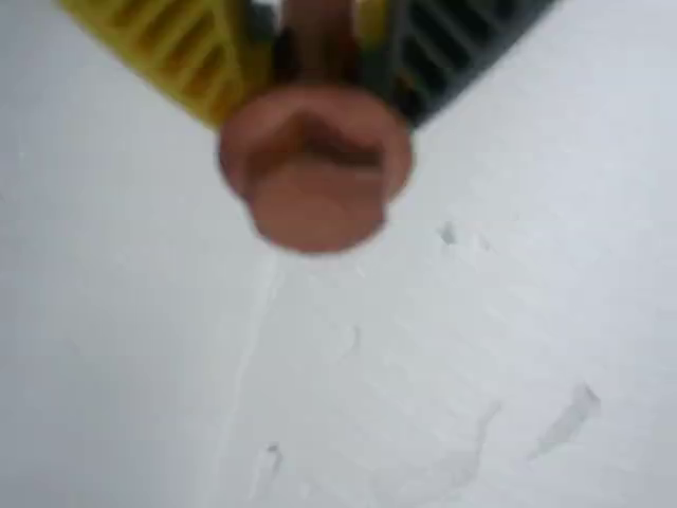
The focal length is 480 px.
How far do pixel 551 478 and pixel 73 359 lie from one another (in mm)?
266

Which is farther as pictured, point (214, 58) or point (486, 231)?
point (486, 231)

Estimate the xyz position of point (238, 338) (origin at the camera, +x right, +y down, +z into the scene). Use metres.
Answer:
(-0.046, 0.047, 0.248)

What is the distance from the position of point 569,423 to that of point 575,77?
0.173 m

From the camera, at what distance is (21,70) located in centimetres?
21.8

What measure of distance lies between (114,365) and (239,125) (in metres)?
0.226

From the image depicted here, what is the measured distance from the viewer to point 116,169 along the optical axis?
0.744 ft

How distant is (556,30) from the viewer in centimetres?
20.2

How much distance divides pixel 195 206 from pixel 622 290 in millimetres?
208

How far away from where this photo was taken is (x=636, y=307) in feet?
0.767

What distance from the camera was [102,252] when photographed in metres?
0.239

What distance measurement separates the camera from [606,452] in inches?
10.15

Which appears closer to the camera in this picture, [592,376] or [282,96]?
[282,96]

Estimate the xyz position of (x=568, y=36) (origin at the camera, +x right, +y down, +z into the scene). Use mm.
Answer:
(101, -89, 203)

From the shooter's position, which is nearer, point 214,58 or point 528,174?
point 214,58

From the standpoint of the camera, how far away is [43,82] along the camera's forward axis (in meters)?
0.219

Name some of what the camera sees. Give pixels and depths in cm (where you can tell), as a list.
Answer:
- copper-coloured bolt (316, 175)
- white sheet (443, 370): 24.9 cm

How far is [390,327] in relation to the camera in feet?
0.798
